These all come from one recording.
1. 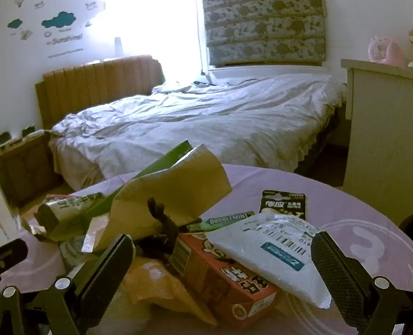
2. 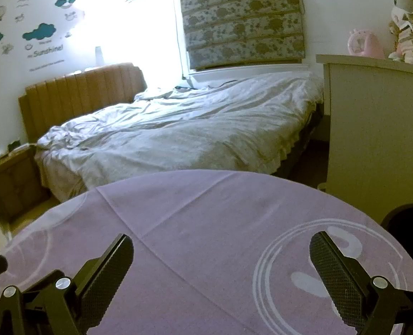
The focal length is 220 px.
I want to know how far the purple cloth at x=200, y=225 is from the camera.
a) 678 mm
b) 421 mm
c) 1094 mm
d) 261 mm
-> d) 261 mm
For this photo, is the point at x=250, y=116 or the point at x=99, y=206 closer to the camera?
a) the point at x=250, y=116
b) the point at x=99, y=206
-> b) the point at x=99, y=206
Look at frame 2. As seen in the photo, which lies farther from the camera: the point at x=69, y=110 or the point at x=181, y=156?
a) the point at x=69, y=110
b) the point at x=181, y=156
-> a) the point at x=69, y=110
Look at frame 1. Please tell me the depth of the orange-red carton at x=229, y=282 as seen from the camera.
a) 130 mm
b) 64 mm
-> a) 130 mm
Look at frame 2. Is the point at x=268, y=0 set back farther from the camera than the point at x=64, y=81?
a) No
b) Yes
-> a) No
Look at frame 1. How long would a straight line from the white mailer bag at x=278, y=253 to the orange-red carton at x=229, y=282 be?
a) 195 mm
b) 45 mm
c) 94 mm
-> b) 45 mm
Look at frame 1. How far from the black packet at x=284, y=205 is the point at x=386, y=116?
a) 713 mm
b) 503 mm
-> b) 503 mm
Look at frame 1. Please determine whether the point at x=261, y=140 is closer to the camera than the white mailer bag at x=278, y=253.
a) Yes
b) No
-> b) No
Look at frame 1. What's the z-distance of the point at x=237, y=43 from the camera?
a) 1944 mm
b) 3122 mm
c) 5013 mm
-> a) 1944 mm
